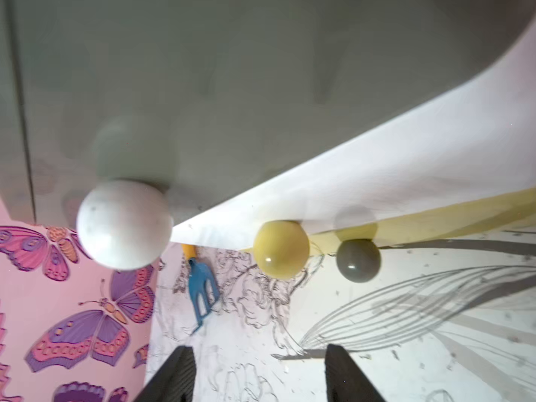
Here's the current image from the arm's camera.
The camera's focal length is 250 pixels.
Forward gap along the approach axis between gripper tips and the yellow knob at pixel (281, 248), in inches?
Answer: Approx. 1.5in.
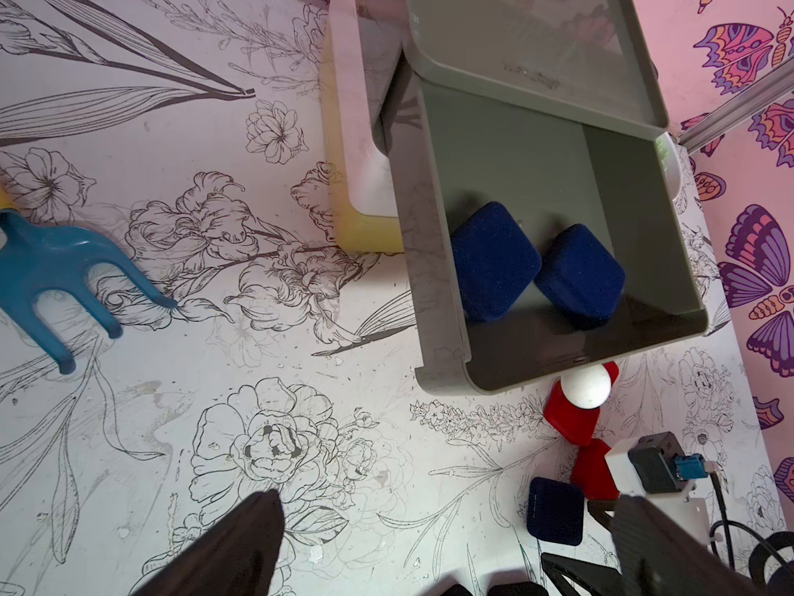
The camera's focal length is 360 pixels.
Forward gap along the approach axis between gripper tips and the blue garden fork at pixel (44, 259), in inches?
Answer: Approx. 6.9in.
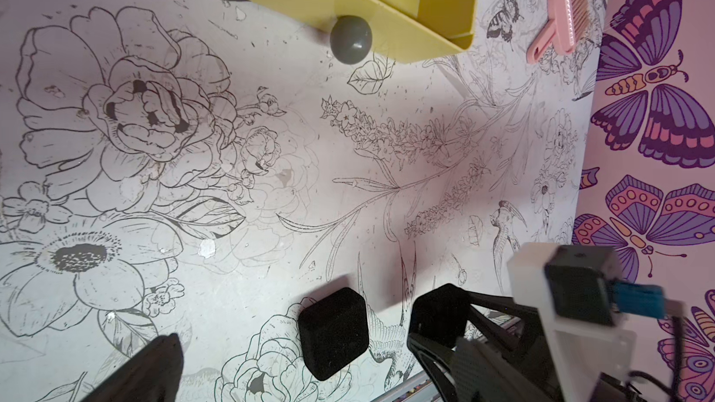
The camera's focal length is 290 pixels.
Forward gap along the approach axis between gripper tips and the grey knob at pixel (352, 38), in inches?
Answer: Approx. 5.7in.
